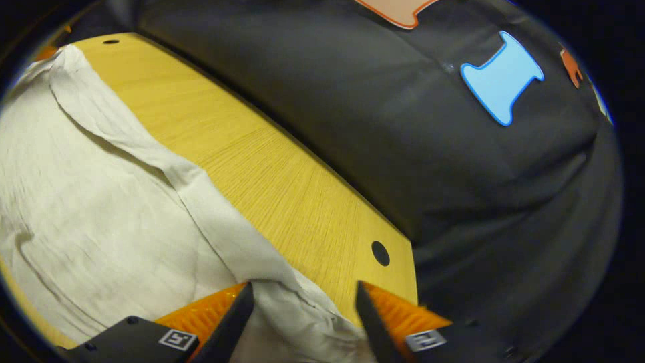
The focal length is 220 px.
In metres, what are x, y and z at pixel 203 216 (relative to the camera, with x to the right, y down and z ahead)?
(-0.104, 0.033, 0.164)

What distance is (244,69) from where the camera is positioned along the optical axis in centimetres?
37.8

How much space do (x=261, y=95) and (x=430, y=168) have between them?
15.38 inches

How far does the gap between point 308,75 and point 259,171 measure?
23.3 centimetres

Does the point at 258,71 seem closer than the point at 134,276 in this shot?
No

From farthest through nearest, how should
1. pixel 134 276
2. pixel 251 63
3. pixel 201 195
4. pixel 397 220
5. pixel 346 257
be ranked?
pixel 397 220 → pixel 251 63 → pixel 346 257 → pixel 201 195 → pixel 134 276

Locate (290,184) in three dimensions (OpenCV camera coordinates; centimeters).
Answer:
(-4.9, 0.4, 32.8)

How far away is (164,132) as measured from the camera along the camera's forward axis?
0.680 ft

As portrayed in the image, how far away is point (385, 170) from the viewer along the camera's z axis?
43.5cm

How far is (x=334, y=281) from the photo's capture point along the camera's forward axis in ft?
0.800

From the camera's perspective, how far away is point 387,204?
484mm

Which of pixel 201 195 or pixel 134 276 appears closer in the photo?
pixel 134 276

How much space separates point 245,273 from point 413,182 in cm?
39.4

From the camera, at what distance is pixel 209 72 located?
0.394m

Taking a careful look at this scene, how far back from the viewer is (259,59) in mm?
360

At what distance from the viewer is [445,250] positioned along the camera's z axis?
541mm

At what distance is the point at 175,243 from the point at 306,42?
1.367 ft

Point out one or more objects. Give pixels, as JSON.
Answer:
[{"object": "trousers", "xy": [97, 219]}]
